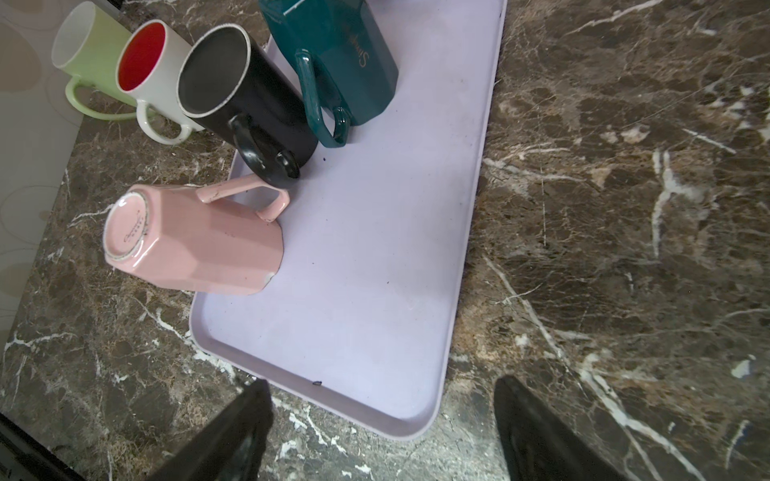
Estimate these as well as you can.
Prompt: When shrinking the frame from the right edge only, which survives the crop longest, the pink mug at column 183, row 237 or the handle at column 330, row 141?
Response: The pink mug.

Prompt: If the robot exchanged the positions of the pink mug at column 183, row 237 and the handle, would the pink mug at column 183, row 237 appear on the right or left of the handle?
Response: Right.

